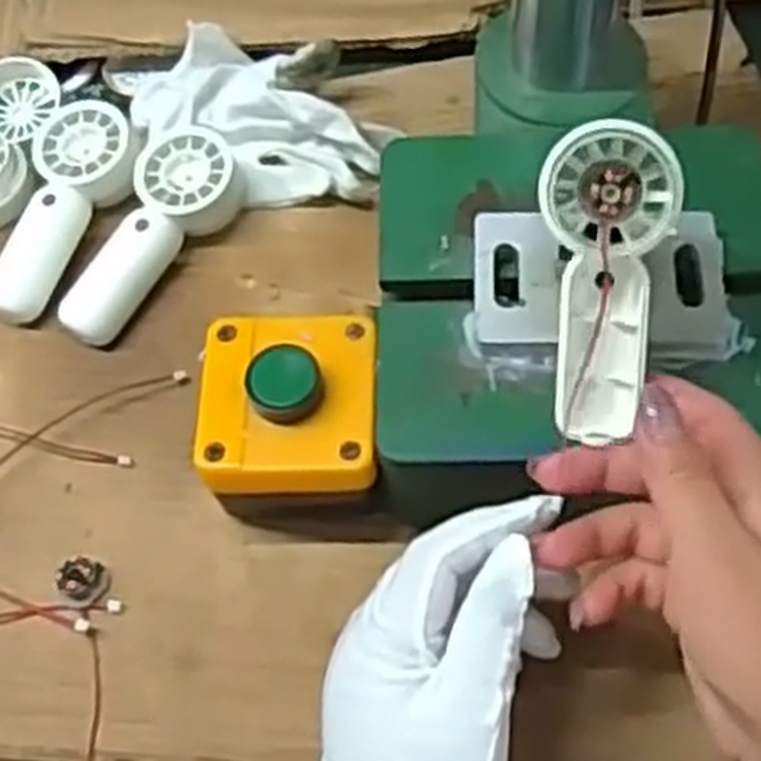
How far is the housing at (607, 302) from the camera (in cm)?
39.7
